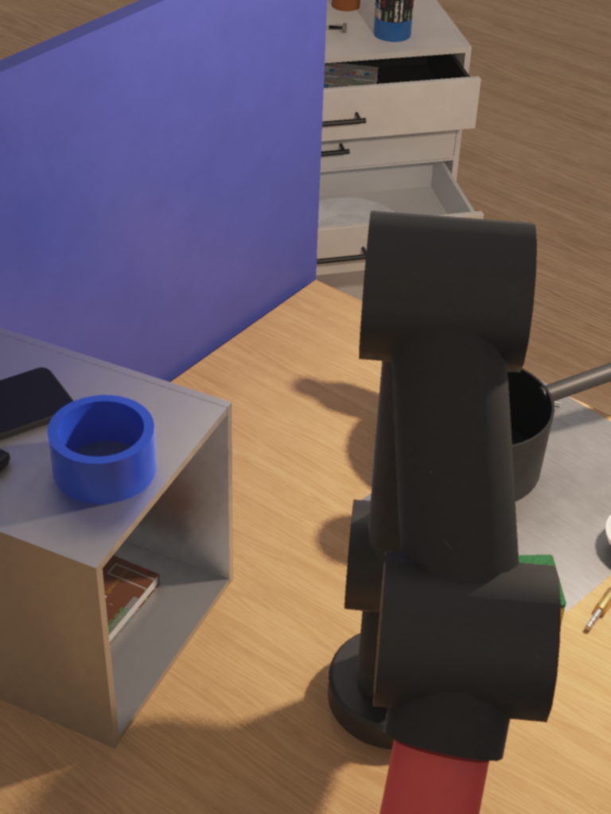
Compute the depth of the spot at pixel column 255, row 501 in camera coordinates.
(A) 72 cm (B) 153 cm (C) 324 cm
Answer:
B
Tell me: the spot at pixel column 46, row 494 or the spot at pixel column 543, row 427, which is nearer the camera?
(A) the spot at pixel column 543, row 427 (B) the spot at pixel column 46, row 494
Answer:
B
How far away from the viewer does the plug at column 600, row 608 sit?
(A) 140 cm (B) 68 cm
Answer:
A
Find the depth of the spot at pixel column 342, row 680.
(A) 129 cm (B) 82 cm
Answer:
A
